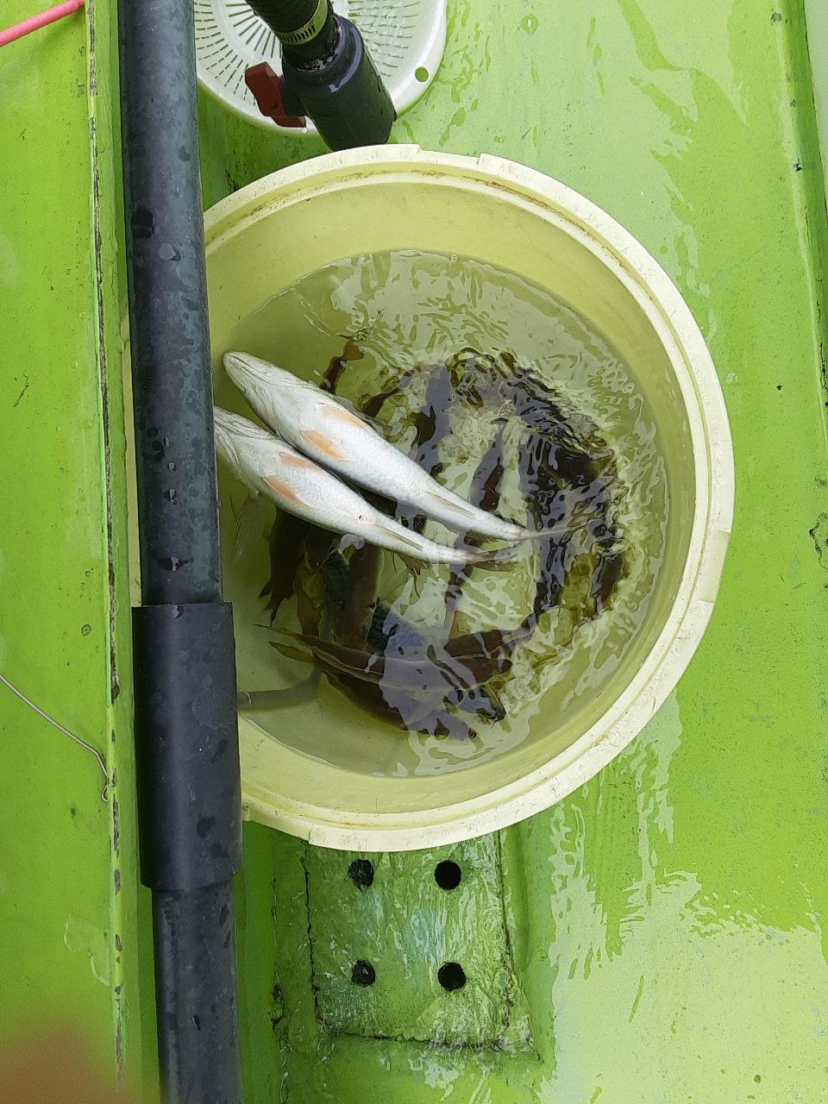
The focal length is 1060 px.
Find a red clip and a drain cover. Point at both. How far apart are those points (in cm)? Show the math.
Red clip: at (271, 95), depth ≈ 71.8 cm
Drain cover: at (415, 946), depth ≈ 73.4 cm
Gap across the image ≈ 58.9 cm
Depth gap = 73.4 − 71.8 = 1.6 cm
Straight-line distance = √(gap across the image² + depth gap²) = √(58.9² + 1.6²) = 58.9 cm
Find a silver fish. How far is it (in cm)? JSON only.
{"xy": [354, 448], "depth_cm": 67.3}
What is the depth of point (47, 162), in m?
0.55
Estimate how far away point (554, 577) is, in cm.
70.8
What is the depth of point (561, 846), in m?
0.76
